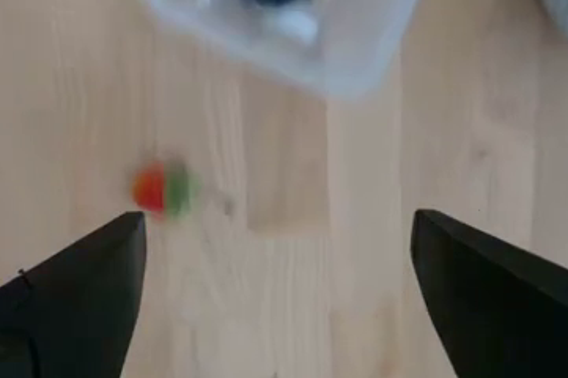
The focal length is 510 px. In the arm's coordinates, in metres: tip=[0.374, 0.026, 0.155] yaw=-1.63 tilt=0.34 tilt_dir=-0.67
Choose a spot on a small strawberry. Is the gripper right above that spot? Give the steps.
Small strawberry: at (161, 191)
Spot straight below the gripper: (187, 155)
Error right in the image ≈ -0.015 m
Error up in the image ≈ -0.017 m
Image right, in the arm's axes = (cos(yaw), sin(yaw)) = (cos(-1.63), sin(-1.63)) = (-0.059, -0.998)
Image up, in the arm's axes = (-sin(yaw), cos(yaw)) = (0.998, -0.059)
Move = error right * image right + error up * image up = -0.015 * (-0.059, -0.998) + (-0.017) * (0.998, -0.059) = (-0.016, 0.016) m
New position = tip + move = (0.374, 0.026) + (-0.016, 0.016) = (0.358, 0.042) m
Distance to move = sqrt((-0.016)^2 + 0.016^2) = 0.023 m
Lined up (within 0.02 m)? 0.023 >= 0.02, so no
